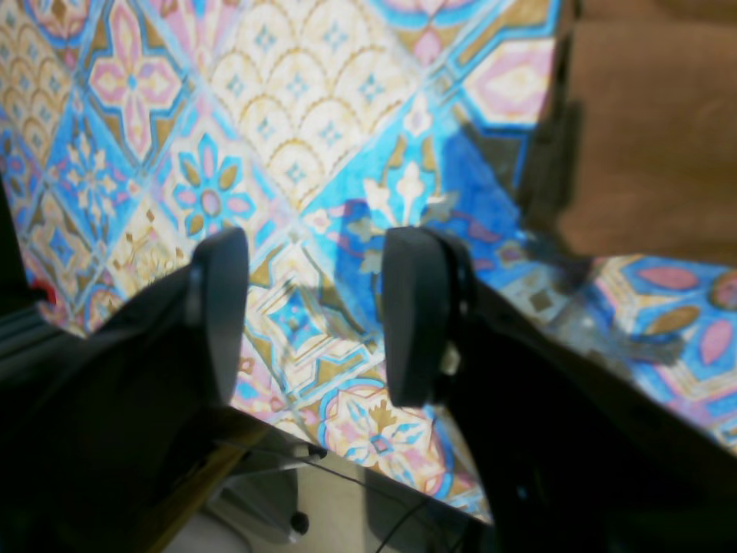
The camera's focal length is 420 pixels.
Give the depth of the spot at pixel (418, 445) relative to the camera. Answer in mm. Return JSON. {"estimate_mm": 240}
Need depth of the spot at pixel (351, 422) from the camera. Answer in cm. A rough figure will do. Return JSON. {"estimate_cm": 26}
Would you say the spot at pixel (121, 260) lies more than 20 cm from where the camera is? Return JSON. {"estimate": true}
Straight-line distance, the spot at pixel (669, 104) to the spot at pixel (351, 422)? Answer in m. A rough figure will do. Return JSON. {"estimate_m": 0.21}
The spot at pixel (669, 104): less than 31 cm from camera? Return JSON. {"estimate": true}
